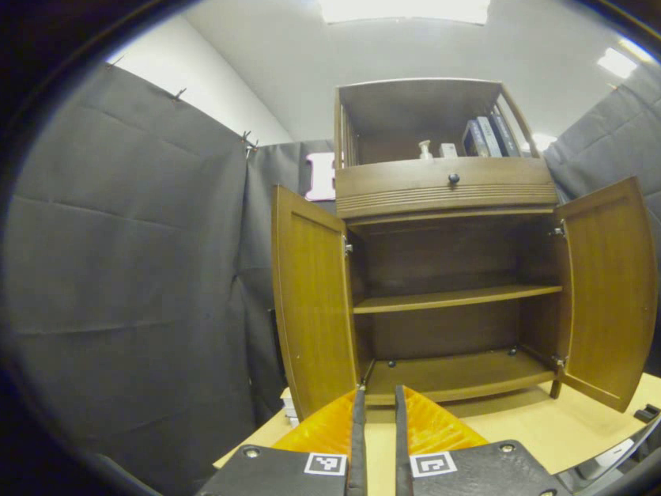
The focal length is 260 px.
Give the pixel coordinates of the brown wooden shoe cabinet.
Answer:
(452,187)

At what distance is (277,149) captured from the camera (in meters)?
0.895

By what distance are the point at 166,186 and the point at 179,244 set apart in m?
0.192

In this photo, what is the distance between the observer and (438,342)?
505 millimetres

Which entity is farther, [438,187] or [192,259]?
[192,259]

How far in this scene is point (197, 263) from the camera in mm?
684

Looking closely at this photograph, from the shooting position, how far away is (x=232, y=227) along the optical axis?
32.77 inches

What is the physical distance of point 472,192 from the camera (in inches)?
12.52

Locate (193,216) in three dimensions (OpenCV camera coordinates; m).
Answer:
(-0.423, -0.114, 0.689)

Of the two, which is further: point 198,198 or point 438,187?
point 198,198

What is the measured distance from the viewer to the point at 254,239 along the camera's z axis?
0.848 m

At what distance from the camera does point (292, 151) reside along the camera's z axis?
87.9 cm

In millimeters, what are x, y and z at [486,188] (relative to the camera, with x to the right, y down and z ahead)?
(225, -105, 313)

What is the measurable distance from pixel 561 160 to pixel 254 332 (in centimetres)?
137.7

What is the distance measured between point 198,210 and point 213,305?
33.3 centimetres

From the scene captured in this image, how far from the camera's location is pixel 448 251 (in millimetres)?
506

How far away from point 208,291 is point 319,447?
735mm
